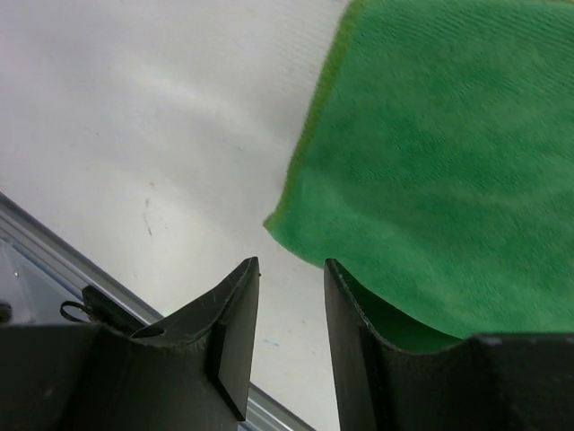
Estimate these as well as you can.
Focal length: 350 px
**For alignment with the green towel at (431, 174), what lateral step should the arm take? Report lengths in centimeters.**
right: 6.4 centimeters

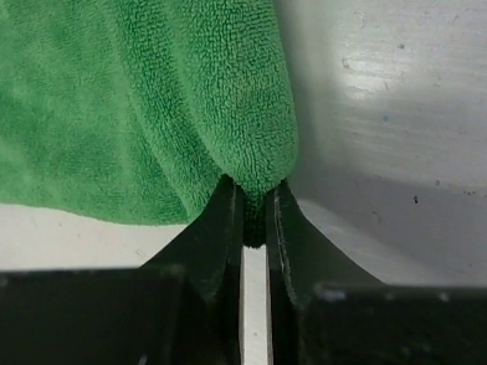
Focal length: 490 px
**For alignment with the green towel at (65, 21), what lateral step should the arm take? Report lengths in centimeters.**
left: 7.4 centimeters

